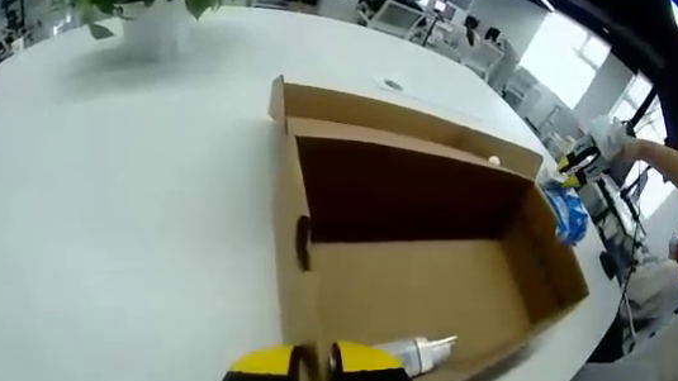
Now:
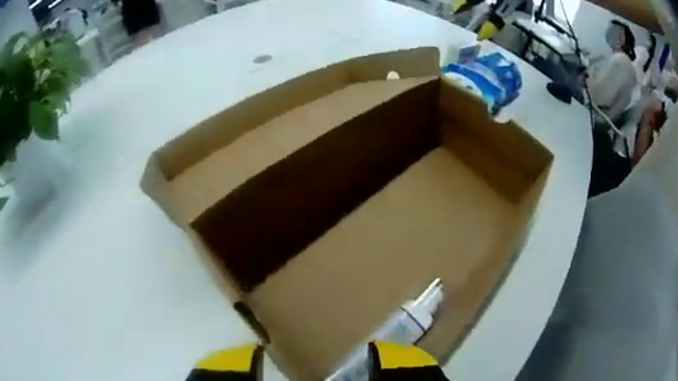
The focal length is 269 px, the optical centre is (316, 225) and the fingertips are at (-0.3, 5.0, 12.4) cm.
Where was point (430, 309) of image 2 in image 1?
[435, 357]
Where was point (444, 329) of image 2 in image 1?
[436, 379]
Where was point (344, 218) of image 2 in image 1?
[399, 241]
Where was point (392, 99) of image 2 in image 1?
[492, 168]
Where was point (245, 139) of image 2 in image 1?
[356, 127]
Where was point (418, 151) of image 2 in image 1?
[482, 232]
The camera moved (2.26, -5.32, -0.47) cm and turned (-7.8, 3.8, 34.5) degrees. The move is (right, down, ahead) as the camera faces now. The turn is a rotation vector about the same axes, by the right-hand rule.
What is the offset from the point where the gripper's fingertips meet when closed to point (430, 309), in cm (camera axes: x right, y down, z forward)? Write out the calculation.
In image 1: (435, 357)
Lens distortion: noticeable, but triangulation still works here
With the camera's turn undone = (435, 357) rotated by (7.8, -3.8, -34.5) degrees = (451, 235)
Shift in y = 235 - 309 = -74 px
Pixels from centre = 235 - 225 = 10 px
Depth = (focal length * move down - pixels from centre * move ahead) / shift = (269 * (-5.32) - 10 * (-0.47)) / (-74) = (-1431.08 - (-4.7)) / (-74) = -1426.38 / (-74) = 19.3 cm
Right of the camera ~ 9.1 cm
Down from the camera ~ 6.7 cm
From the fingertips = (right, down, depth) - fingertips = (9.1, 6.7, 19.3) - (-0.3, 5.0, 12.4) = (9.4, 1.7, 6.9) cm
Between the fingers? no
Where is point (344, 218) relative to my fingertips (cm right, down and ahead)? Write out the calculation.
In image 1: (399, 241)
Lens distortion: small
With the camera's turn undone = (399, 241) rotated by (7.8, -3.8, -34.5) degrees = (366, 162)
Shift in y = 162 - 218 = -56 px
Pixels from centre = 162 - 225 = -63 px
Depth = (focal length * move down - pixels from centre * move ahead) / shift = (269 * (-5.32) - (-63) * (-0.47)) / (-56) = (-1431.08 - 29.61) / (-56) = -1460.69 / (-56) = 26.1 cm
Right of the camera = (x - centre x) * depth / focal length = (344 - 316) * 26.1 / 269 = 2.7 cm
Down from the camera = (y - centre y) * depth / focal length = (218 - 225) * 26.1 / 269 = -0.7 cm
From the fingertips = (right, down, depth) - fingertips = (2.7, -0.7, 26.1) - (-0.3, 5.0, 12.4) = (3.0, -5.7, 13.7) cm
Between the fingers? no
